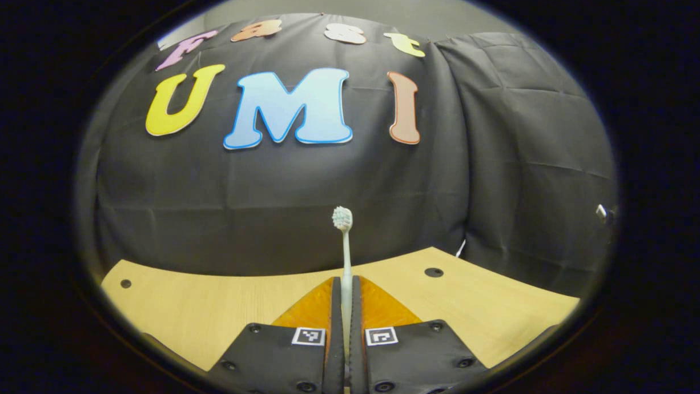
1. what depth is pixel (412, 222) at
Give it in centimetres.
Approximately 61.2 cm.
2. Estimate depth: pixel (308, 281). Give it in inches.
The camera is 17.0 in from pixel (308, 281).
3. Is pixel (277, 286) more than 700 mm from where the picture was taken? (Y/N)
N.
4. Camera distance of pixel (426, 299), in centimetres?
About 34.2 cm.
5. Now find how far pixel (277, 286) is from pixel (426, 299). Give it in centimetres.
About 37.8 cm.
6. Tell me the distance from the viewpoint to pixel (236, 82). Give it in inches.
About 16.4 in.
